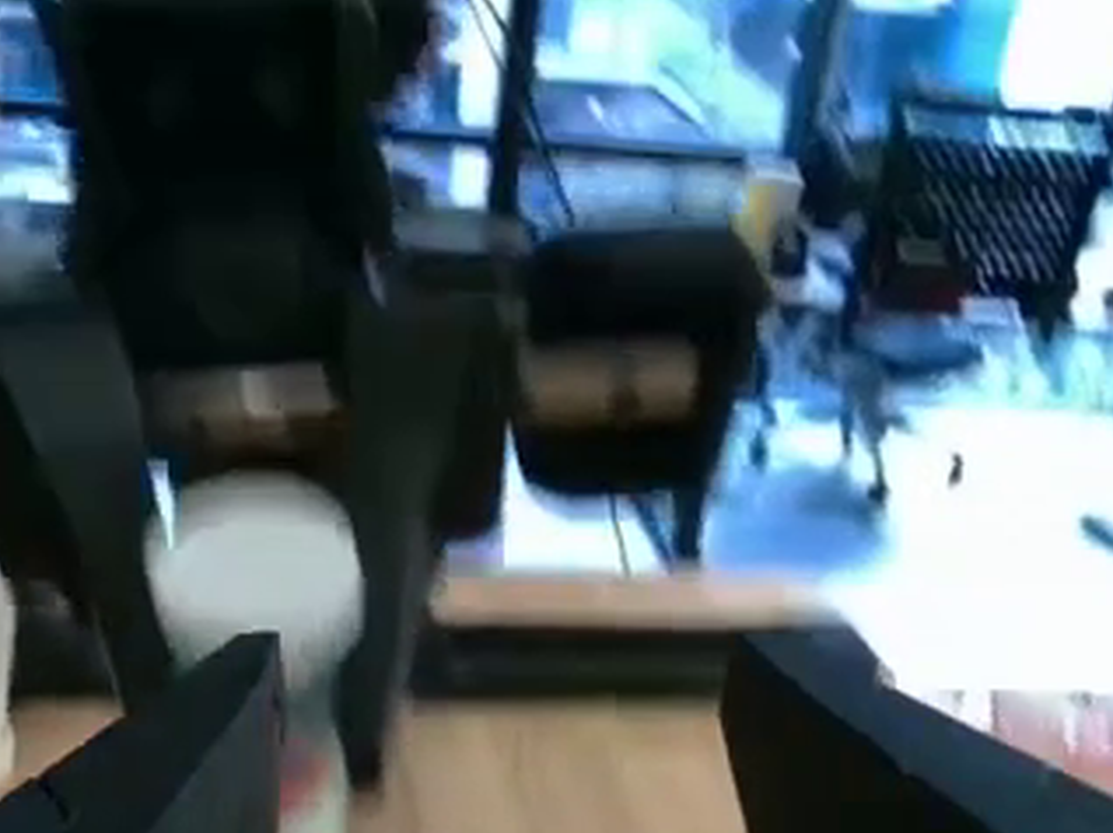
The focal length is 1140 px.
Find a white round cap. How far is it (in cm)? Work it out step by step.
Pixel: (257, 565)
Opposite edges: (152, 582), (362, 582)
Apparent span = 362 - 152 = 210 px
Physical span ≈ 2.7 cm
Distance from the camera = focal length * physical span / apparent span = 1140 * 2.7 / 210 = 14.7 cm
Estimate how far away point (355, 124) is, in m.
0.201
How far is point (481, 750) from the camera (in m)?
0.658
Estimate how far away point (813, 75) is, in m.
3.603
